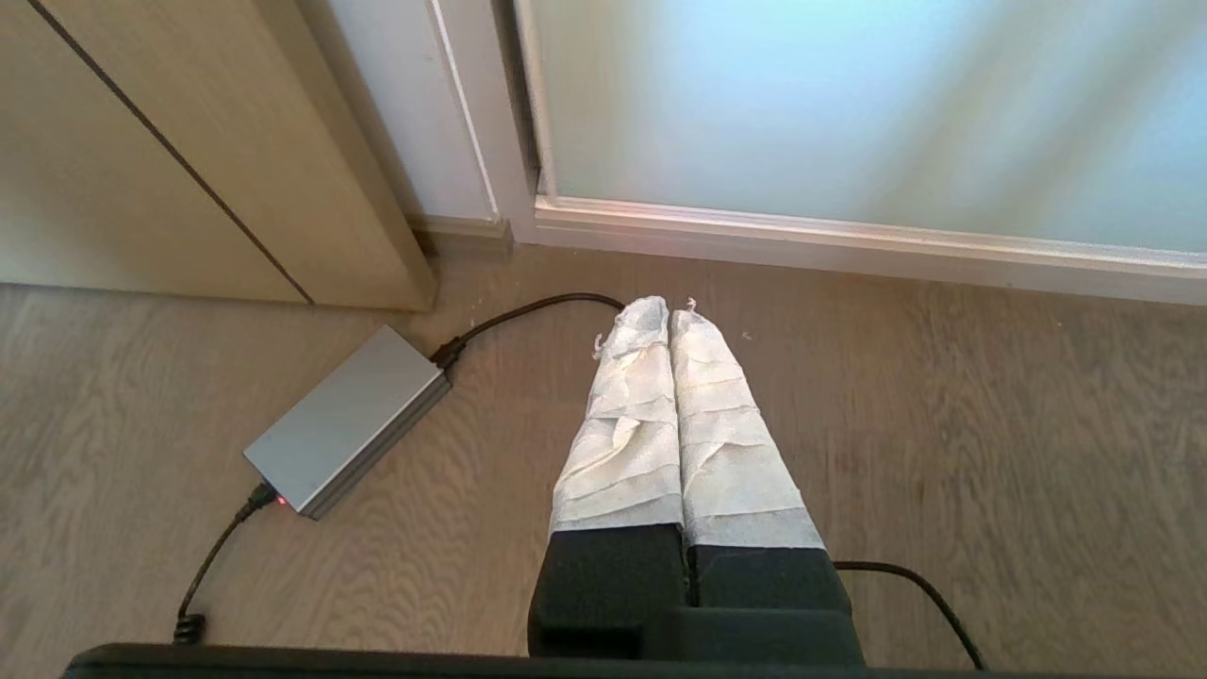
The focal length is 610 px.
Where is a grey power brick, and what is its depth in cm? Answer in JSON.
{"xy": [348, 420], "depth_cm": 70.4}
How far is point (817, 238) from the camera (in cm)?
80.0
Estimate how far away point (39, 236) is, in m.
0.684
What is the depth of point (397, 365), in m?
0.732
